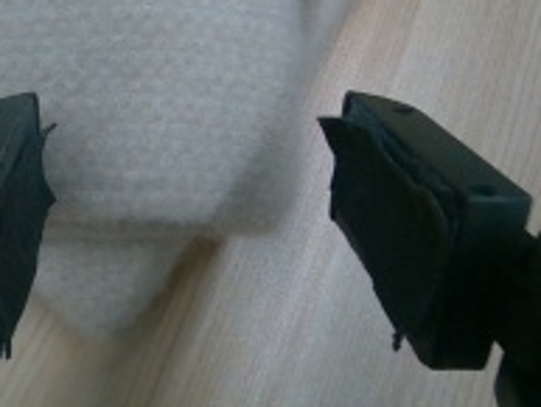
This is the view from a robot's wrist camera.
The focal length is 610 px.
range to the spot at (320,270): 152 mm
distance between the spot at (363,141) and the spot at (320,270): 58 mm
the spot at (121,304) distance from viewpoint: 125 mm
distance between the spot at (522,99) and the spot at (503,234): 109 mm
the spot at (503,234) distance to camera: 80 mm
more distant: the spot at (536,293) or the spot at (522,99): the spot at (522,99)
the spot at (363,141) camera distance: 100 mm
